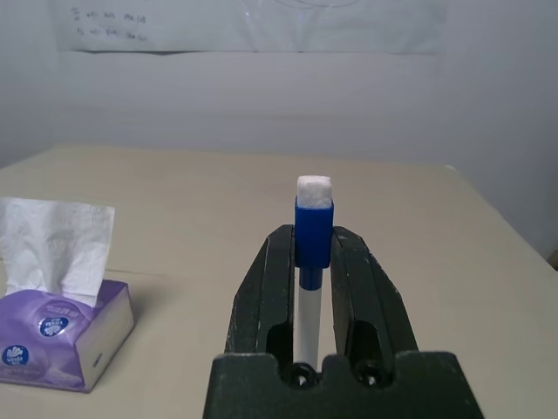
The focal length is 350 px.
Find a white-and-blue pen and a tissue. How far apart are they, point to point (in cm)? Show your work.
White-and-blue pen: at (315, 202), depth ≈ 11.5 cm
Tissue: at (55, 243), depth ≈ 33.0 cm
Difference in the image plane ≈ 22.8 cm
Depth difference = 33.0 − 11.5 = 21.5 cm
Total distance = √(difference in the image plane² + depth difference²) = √(22.8² + 21.5²) = 31.3 cm
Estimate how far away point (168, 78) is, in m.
1.386
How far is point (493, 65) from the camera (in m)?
1.231
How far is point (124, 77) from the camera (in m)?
1.405
